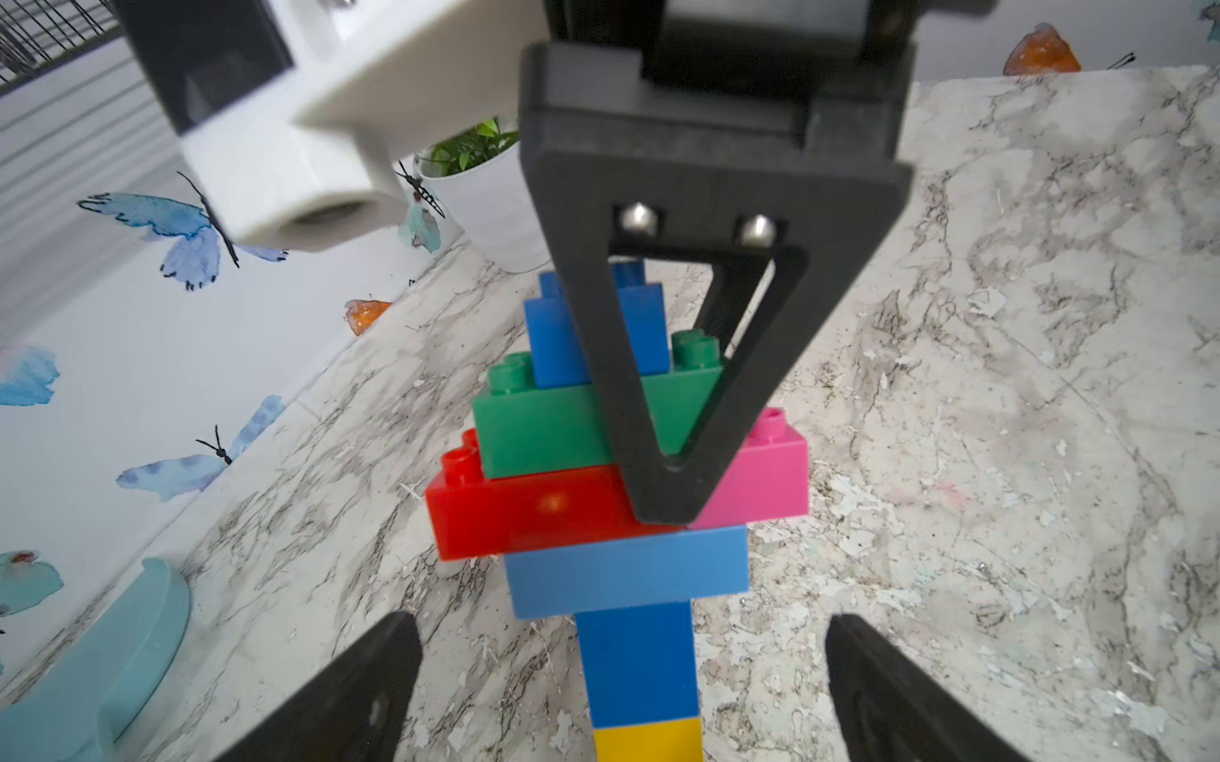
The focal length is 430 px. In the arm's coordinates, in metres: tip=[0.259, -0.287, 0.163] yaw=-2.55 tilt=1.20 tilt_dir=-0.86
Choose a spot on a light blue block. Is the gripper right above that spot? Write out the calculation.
Light blue block: at (628, 580)
Spot straight below the gripper: (657, 667)
Gap right in the picture ≈ 0.001 m
Gap up in the picture ≈ 0.012 m
Picture right, in the arm's axes = (cos(yaw), sin(yaw)) = (cos(-2.55), sin(-2.55)) = (-0.830, -0.558)
Picture up, in the arm's axes = (-sin(yaw), cos(yaw)) = (0.558, -0.830)
Move = gap right · picture right + gap up · picture up = 0.001 · (-0.830, -0.558) + 0.012 · (0.558, -0.830) = (0.006, -0.011) m
Goal = tip + move = (0.259, -0.287) + (0.006, -0.011) = (0.265, -0.298) m
Length of the move = √(0.006² + (-0.011)²) = 0.013 m
Lined up (within 0.02 m)? 0.013 < 0.02, so yes
